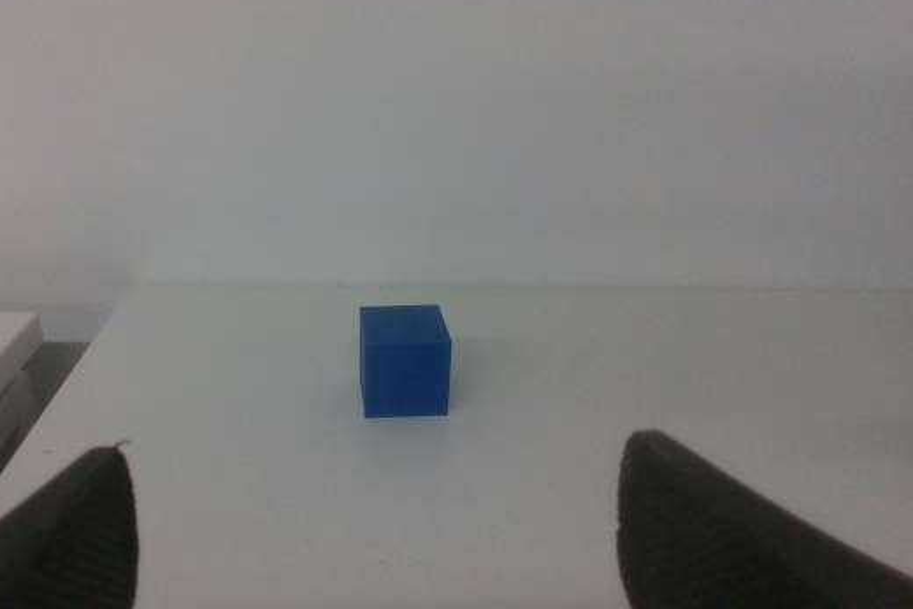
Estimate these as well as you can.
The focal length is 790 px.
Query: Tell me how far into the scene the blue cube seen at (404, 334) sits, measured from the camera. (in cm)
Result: About 44.9 cm.
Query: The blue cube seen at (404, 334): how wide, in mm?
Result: About 51 mm.
